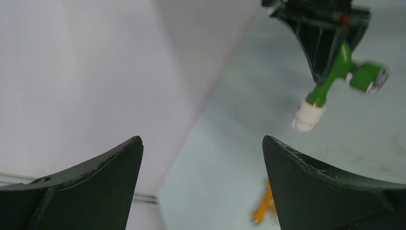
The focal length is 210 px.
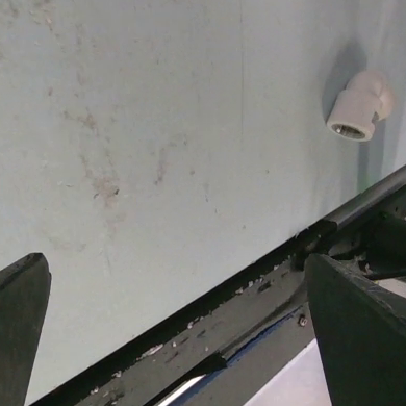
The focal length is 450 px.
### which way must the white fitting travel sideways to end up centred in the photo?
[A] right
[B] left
[B]

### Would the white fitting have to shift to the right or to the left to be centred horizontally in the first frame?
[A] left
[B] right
[A]

